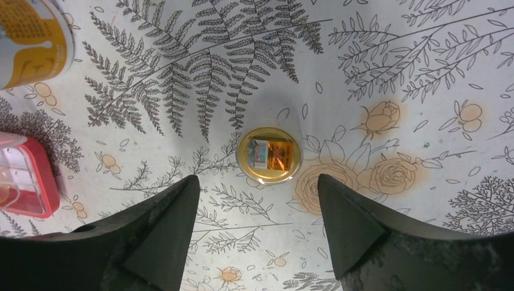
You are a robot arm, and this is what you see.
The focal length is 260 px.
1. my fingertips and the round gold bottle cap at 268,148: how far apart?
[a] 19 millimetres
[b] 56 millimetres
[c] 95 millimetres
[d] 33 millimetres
a
